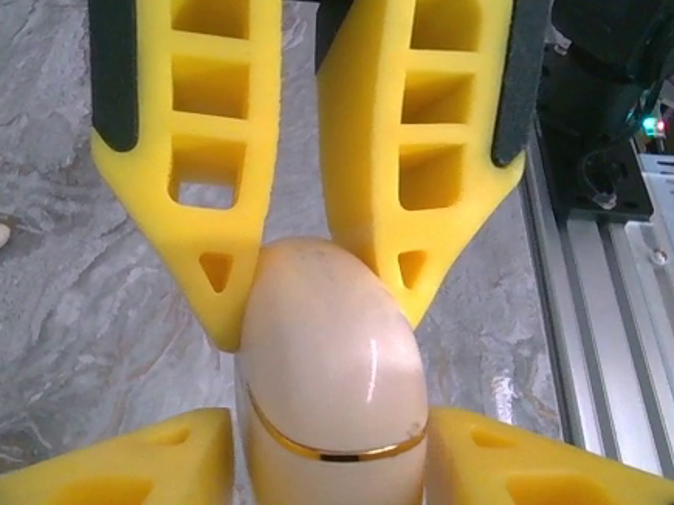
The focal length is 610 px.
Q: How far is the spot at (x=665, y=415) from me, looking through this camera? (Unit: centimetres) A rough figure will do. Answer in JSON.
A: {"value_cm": 35}
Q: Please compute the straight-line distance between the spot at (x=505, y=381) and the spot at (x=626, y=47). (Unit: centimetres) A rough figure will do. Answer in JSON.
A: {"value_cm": 21}
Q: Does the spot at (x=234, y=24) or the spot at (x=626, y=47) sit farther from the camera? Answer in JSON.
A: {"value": "spot at (x=626, y=47)"}
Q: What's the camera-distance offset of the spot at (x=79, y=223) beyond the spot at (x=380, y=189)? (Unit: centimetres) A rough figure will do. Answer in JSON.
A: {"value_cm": 30}
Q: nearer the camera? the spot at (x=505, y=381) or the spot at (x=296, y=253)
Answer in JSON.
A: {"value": "spot at (x=296, y=253)"}
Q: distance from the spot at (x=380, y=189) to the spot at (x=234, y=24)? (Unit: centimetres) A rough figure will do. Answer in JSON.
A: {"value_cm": 3}
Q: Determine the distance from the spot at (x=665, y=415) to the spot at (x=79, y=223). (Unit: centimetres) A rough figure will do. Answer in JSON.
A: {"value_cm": 37}
